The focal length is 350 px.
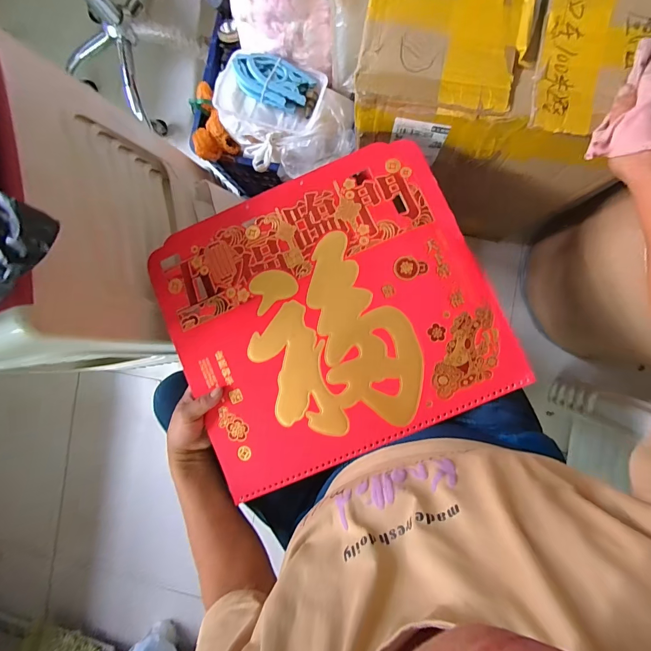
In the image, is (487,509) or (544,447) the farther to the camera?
(544,447)

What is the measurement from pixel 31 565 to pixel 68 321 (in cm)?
120.8

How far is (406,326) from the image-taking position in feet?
1.47

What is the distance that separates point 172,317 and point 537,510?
0.45 meters

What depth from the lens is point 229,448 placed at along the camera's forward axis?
18.26 inches

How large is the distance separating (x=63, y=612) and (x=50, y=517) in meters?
0.35

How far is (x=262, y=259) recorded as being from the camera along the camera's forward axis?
47.3 centimetres

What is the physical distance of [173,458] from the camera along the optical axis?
18.27 inches

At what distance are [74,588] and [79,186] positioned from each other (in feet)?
4.57

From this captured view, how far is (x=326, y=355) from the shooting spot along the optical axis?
0.45 meters

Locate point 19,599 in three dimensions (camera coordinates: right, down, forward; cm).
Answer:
(-92.8, 83.2, 105.5)

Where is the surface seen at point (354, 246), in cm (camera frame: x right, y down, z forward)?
(3.8, -10.4, 46.0)

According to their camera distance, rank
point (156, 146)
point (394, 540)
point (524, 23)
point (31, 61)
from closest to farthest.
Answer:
point (394, 540), point (31, 61), point (524, 23), point (156, 146)

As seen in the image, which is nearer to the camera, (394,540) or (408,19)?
(394,540)

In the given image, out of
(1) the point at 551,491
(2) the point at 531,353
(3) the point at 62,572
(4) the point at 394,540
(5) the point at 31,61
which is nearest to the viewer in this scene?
(1) the point at 551,491

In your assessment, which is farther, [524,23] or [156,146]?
[156,146]

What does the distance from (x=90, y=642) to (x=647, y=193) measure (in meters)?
1.55

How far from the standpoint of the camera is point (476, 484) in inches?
11.32

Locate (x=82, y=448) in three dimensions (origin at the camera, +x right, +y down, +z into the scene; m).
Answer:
(-0.760, 0.383, 1.086)

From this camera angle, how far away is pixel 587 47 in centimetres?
41.9

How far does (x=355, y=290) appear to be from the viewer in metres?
0.45

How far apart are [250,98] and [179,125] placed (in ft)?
1.64

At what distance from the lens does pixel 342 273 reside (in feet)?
1.50
